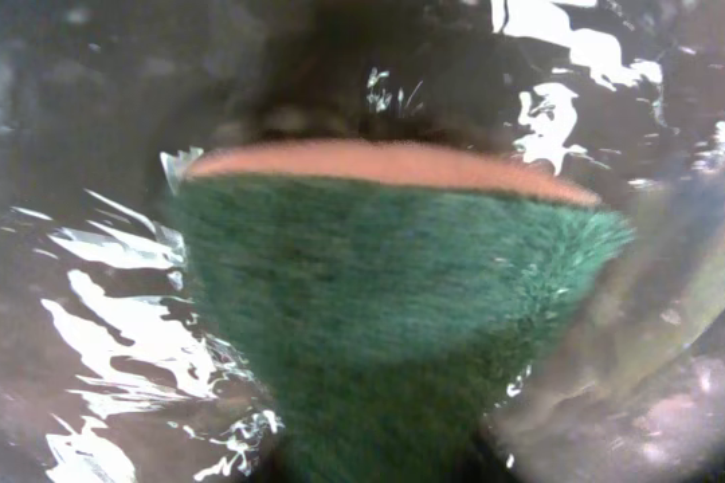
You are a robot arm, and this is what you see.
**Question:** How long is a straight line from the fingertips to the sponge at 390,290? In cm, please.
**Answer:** 4.0 cm

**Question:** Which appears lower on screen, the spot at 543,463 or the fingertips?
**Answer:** the spot at 543,463

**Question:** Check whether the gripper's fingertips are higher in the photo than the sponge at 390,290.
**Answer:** no

